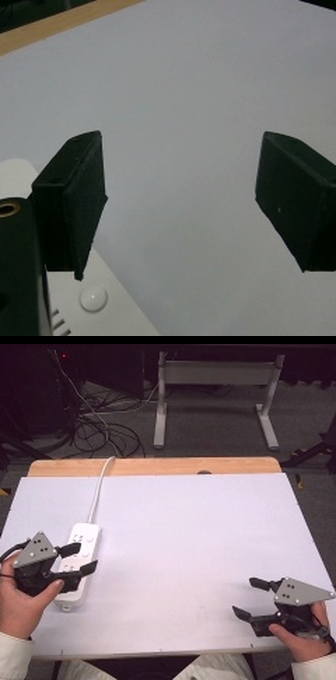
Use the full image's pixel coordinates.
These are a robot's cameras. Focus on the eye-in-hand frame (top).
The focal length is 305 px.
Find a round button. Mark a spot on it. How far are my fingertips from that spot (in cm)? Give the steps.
Where the fingertips would meet: pixel (173, 154), depth ≈ 10.8 cm
Round button: pixel (94, 299), depth ≈ 16.8 cm
Ahead = object depth - fingertip depth = 16.8 - 10.8 = 6.0 cm
Right of the fingertips ≈ -4.1 cm
Down from the fingertips ≈ 7.8 cm
Straight-line distance = sqrt(ahead^2 + right^2 + down^2) = sqrt(6.0^2 + (-4.1)^2 + 7.8^2) = 10.7 cm
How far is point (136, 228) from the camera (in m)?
0.235
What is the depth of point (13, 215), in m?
0.072
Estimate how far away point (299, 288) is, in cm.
20.6
